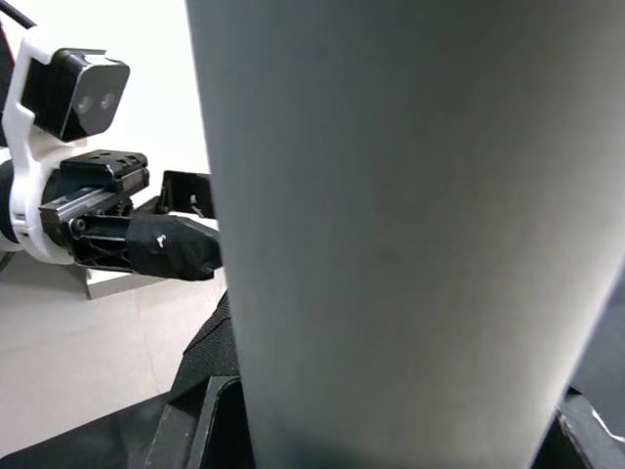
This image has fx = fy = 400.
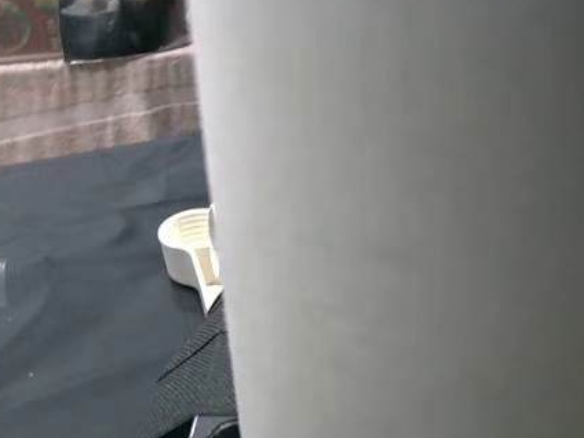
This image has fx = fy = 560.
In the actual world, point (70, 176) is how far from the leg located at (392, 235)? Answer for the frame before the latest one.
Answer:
Best guess: 20.1 cm.
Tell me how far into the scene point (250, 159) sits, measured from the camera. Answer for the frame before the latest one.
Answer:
Depth: 4.7 cm.
